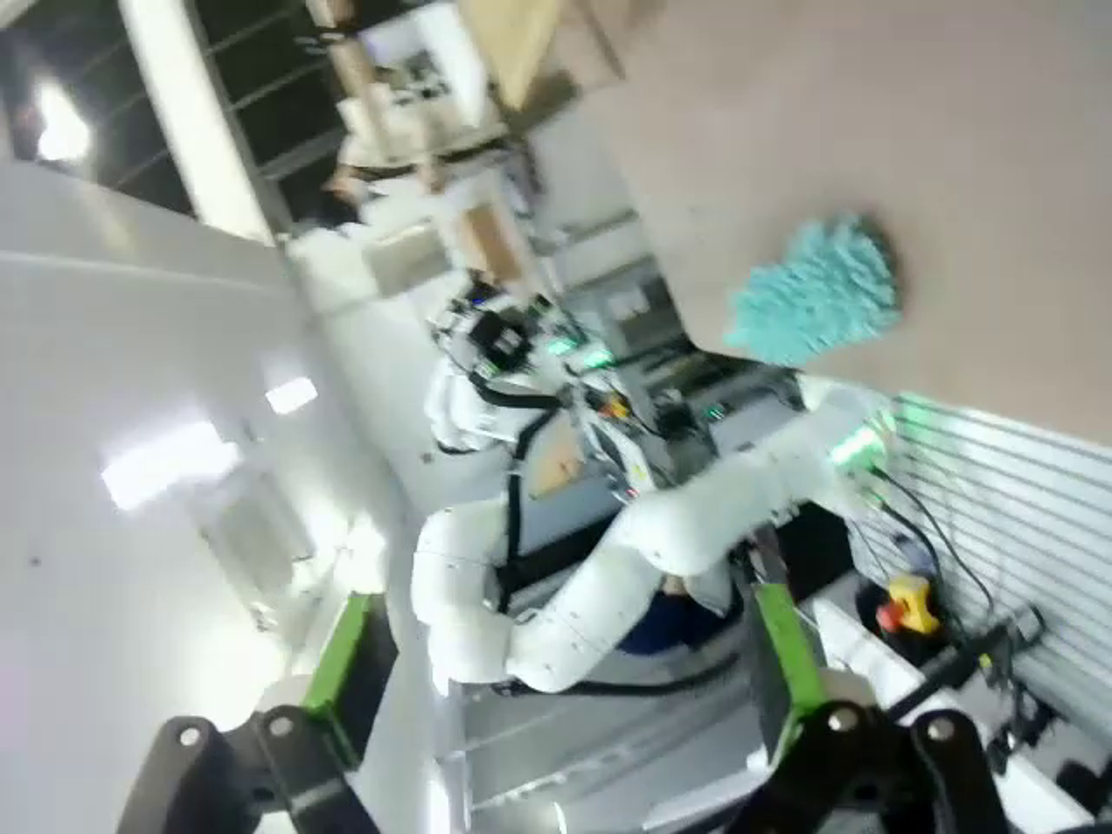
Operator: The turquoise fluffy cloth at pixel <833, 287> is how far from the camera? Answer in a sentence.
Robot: Judging by eye, the turquoise fluffy cloth at pixel <833, 287> is 20.7 inches from the camera.
